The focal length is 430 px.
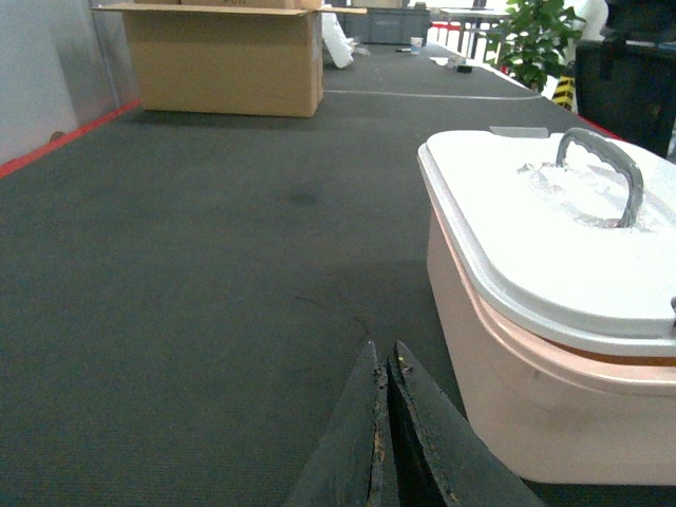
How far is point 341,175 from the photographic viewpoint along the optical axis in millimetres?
785

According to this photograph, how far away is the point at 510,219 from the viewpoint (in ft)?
0.958

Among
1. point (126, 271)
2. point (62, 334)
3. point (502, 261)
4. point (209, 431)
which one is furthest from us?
point (126, 271)

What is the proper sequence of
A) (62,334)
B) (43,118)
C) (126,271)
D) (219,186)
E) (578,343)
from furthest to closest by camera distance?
(43,118) > (219,186) > (126,271) > (62,334) > (578,343)

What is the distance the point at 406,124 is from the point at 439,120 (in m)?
0.099

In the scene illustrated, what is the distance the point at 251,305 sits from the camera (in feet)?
1.497

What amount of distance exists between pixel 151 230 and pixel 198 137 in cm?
42.9

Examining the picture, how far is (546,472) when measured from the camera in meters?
0.277

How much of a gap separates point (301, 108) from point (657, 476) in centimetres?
103.3

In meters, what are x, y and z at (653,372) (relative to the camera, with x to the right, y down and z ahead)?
(0.144, 0.051, 0.199)

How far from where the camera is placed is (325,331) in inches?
16.78

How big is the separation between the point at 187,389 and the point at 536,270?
11.41 inches

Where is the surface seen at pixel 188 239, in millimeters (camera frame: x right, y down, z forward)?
(-214, -34, 575)

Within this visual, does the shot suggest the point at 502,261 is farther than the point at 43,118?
No

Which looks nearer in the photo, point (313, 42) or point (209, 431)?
point (209, 431)

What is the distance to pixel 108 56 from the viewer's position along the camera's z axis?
3.606ft

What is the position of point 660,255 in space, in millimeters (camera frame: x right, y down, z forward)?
(189, -6, 256)

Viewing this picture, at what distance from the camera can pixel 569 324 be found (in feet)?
0.694

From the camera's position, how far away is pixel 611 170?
381 mm

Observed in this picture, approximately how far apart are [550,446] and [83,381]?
0.366 metres

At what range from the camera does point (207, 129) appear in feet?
3.287

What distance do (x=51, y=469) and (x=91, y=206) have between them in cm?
46.4
